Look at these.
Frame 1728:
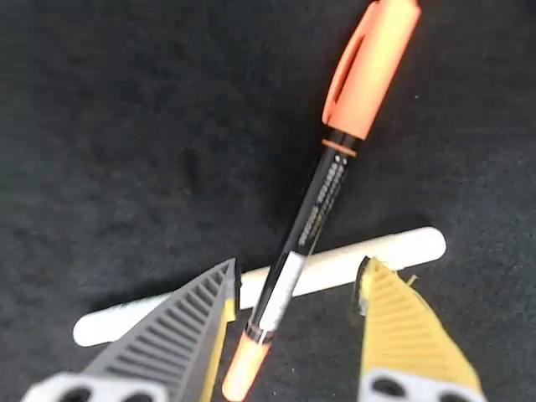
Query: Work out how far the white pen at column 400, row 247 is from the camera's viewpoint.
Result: About 13.7 cm
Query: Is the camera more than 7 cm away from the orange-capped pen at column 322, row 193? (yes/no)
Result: Yes
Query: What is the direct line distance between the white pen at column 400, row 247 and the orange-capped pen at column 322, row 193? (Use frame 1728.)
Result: About 3.9 cm
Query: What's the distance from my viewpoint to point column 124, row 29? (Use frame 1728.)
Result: About 12.6 cm
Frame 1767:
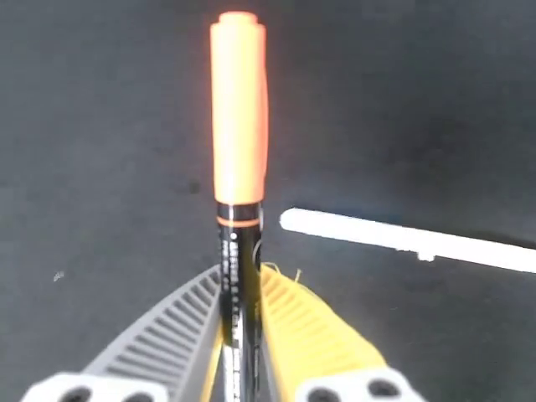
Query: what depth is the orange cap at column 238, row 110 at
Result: About 9.8 cm
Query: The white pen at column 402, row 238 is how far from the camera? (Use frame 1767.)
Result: About 21.8 cm
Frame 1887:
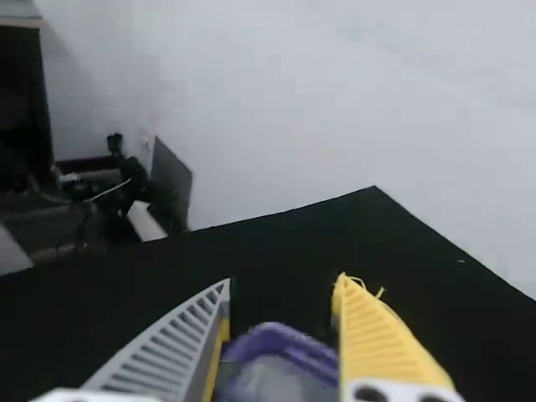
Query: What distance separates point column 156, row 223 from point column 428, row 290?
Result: About 79.6 cm
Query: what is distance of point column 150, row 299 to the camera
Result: About 36.0 cm
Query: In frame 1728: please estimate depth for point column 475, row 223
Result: About 14.0 cm
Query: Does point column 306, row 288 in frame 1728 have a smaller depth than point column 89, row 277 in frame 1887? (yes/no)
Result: Yes
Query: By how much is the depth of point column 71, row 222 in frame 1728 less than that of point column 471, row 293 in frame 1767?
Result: 7.0 cm
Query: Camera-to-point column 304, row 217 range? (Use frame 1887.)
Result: About 49.4 cm
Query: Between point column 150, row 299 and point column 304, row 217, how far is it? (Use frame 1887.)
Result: About 22.1 cm
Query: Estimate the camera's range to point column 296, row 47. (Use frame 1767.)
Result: About 19.6 cm
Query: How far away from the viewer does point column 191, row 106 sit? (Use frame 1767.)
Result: About 21.1 cm
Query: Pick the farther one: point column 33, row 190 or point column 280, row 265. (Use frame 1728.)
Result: Point column 33, row 190
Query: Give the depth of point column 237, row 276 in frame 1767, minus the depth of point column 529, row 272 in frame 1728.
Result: -3.4 cm
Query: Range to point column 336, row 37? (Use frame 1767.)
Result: About 19.2 cm
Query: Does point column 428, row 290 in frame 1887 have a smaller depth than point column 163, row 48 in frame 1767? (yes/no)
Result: No
